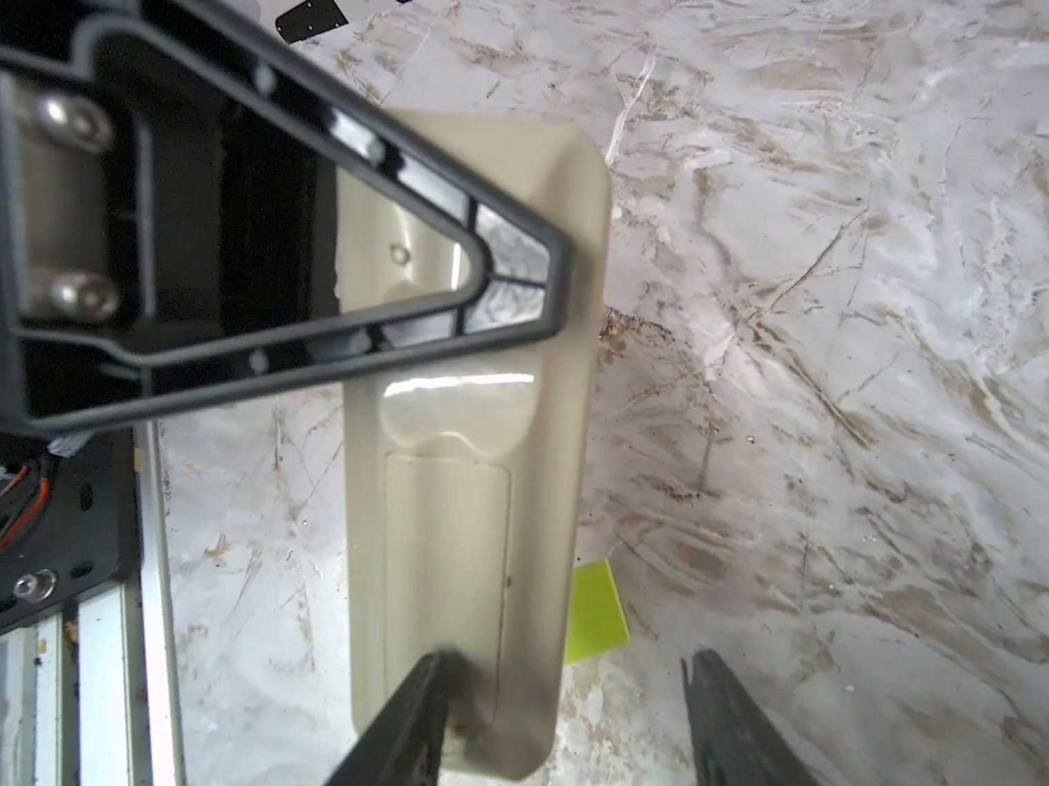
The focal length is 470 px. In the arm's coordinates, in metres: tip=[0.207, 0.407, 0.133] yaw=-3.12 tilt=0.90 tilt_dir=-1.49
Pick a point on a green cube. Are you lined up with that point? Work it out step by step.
Green cube: pixel (595, 610)
Where the gripper would land, going straight down: (564, 675)
Error right in the picture ~ 0.005 m
Error up in the picture ~ 0.016 m
Picture right, in the arm's axes = (cos(yaw), sin(yaw)) = (cos(-3.12), sin(-3.12)) = (-1.000, -0.022)
Picture up, in the arm's axes = (-sin(yaw), cos(yaw)) = (0.022, -1.000)
Move = error right * picture right + error up * picture up = 0.005 * (-1.000, -0.022) + 0.016 * (0.022, -1.000) = (-0.005, -0.016) m
Goal = tip + move = (0.207, 0.407) + (-0.005, -0.016) = (0.202, 0.391) m
Distance to move = sqrt((-0.005)**2 + (-0.016)**2) = 0.017 m
Lined up (within 0.02 m)? 0.017 < 0.02, so yes
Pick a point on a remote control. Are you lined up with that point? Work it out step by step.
Remote control: pixel (463, 503)
Where the gripper would land, going straight down: (564, 675)
Error right in the picture ~ -0.017 m
Error up in the picture ~ 0.028 m
Picture right, in the arm's axes = (cos(yaw), sin(yaw)) = (cos(-3.12), sin(-3.12)) = (-1.000, -0.022)
Picture up, in the arm's axes = (-sin(yaw), cos(yaw)) = (0.022, -1.000)
Move = error right * picture right + error up * picture up = -0.017 * (-1.000, -0.022) + 0.028 * (0.022, -1.000) = (0.018, -0.028) m
Goal = tip + move = (0.207, 0.407) + (0.018, -0.028) = (0.225, 0.379) m
Distance to move = sqrt(0.018**2 + (-0.028)**2) = 0.033 m
Lined up (within 0.02 m)? 0.033 >= 0.02, so no
